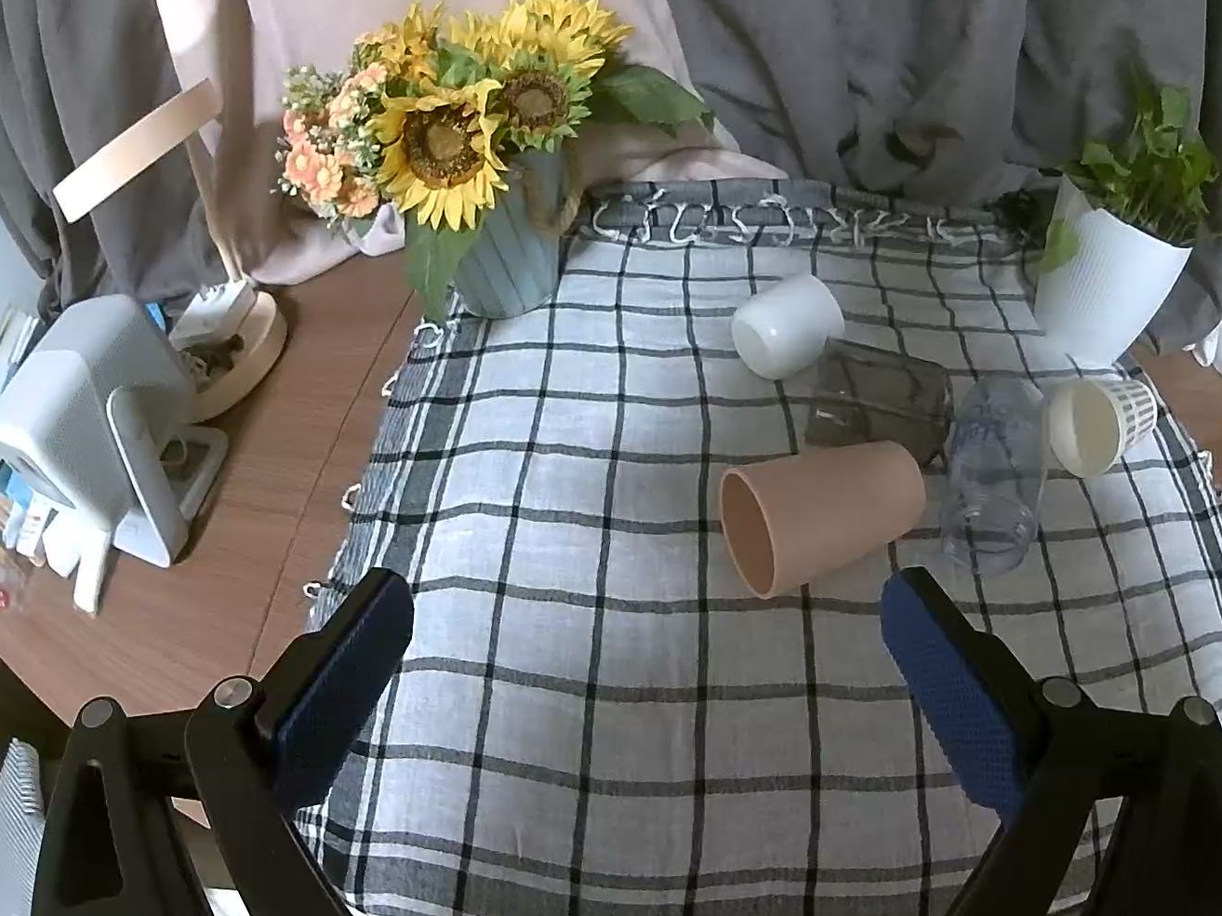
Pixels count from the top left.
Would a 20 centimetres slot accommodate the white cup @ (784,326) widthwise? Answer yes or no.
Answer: Yes
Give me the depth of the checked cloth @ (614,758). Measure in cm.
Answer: Somewhere near 26 centimetres.
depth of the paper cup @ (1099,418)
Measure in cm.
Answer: Looks like 32 centimetres.
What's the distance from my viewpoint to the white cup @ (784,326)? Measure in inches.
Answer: Its depth is about 15 inches.
